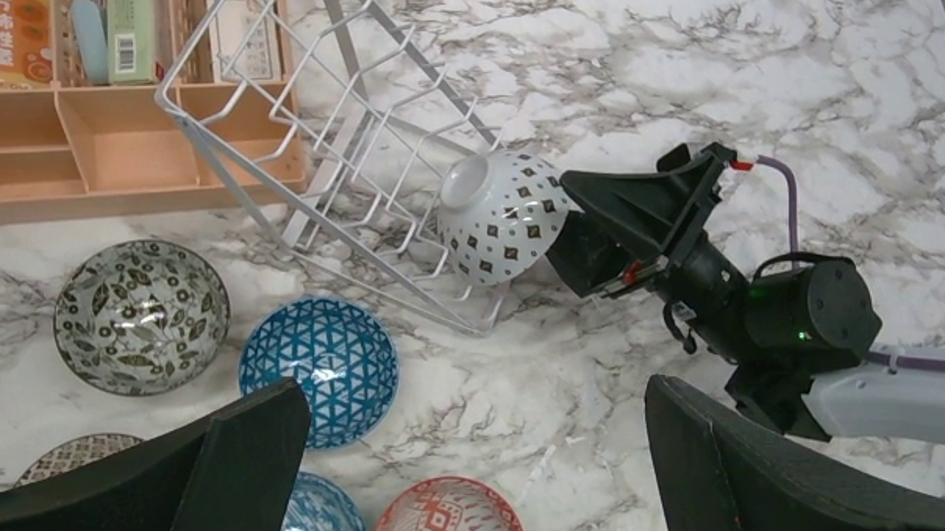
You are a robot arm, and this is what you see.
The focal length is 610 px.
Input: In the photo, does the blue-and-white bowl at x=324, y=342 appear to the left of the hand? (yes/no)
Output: yes
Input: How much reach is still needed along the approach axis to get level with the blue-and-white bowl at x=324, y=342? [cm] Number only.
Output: 21.7
